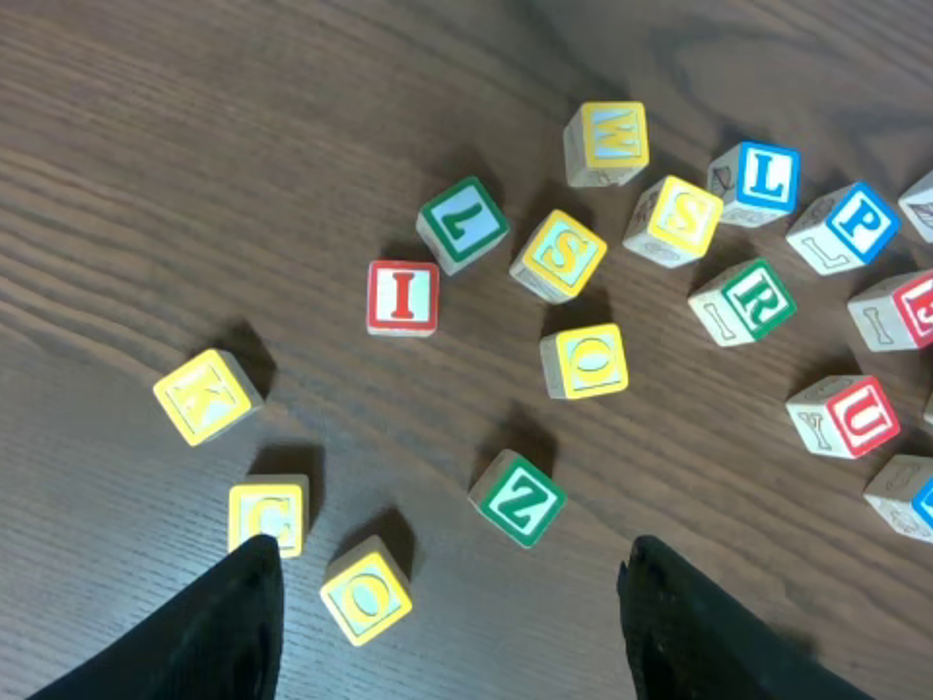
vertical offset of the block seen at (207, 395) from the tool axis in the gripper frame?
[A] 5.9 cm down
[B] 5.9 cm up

A

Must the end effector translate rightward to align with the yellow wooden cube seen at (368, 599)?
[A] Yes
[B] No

B

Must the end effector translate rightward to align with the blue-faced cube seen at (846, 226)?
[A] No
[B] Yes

B

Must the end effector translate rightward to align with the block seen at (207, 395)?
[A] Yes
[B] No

B

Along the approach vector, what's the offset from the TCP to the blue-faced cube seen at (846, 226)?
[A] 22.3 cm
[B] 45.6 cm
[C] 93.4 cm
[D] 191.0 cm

A

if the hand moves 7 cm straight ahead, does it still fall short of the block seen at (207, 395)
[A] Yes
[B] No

A

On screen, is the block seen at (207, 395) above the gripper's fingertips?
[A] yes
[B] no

A

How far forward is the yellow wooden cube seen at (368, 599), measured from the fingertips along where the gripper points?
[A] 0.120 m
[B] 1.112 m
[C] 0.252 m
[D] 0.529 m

A

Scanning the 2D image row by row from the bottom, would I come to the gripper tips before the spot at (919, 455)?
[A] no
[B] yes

B

